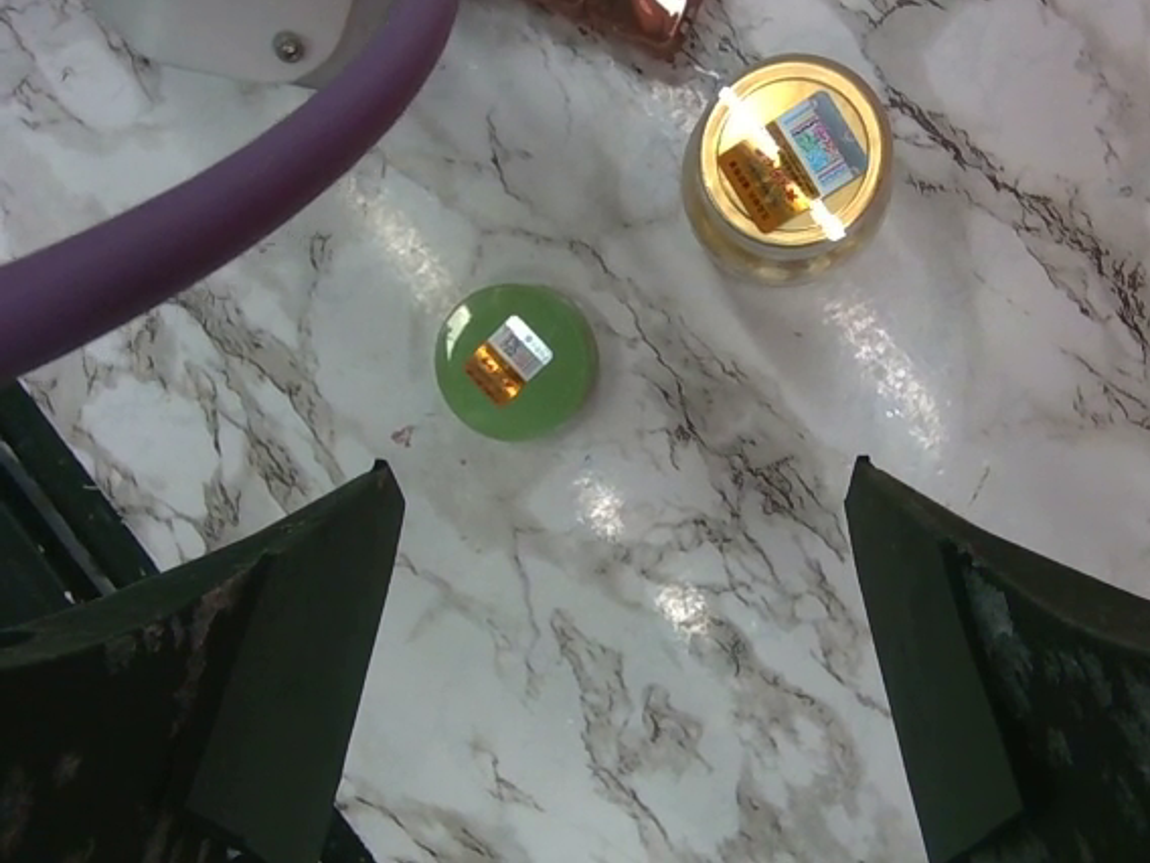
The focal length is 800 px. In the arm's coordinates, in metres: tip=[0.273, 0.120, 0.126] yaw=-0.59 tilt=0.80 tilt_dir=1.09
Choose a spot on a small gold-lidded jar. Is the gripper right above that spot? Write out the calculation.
Small gold-lidded jar: pixel (790, 152)
Where the gripper would land: (672, 418)
Error right in the image ≈ 0.032 m
Error up in the image ≈ 0.064 m
Image right, in the arm's axes = (cos(yaw), sin(yaw)) = (cos(-0.59), sin(-0.59)) = (0.831, -0.556)
Image up, in the arm's axes = (-sin(yaw), cos(yaw)) = (0.556, 0.831)
Move = error right × image right + error up × image up = 0.032 × (0.831, -0.556) + 0.064 × (0.556, 0.831) = (0.062, 0.035) m
Target = tip + move = (0.273, 0.120) + (0.062, 0.035) = (0.335, 0.155) m
Length of the move = √(0.062² + 0.035²) = 0.071 m
Lined up (within 0.02 m)? 0.071 ≥ 0.02, so no
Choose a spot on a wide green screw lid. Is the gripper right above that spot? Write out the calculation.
Wide green screw lid: pixel (515, 345)
Where the gripper would land: (672, 418)
Error right in the image ≈ -0.046 m
Error up in the image ≈ 0.024 m
Image right, in the arm's axes = (cos(yaw), sin(yaw)) = (cos(-0.59), sin(-0.59)) = (0.831, -0.556)
Image up, in the arm's axes = (-sin(yaw), cos(yaw)) = (0.556, 0.831)
Move = error right × image right + error up × image up = -0.046 × (0.831, -0.556) + 0.024 × (0.556, 0.831) = (-0.025, 0.046) m
Target = tip + move = (0.273, 0.120) + (-0.025, 0.046) = (0.248, 0.166) m
Length of the move = √((-0.025)² + 0.046²) = 0.052 m
Lined up (within 0.02 m)? 0.052 ≥ 0.02, so no
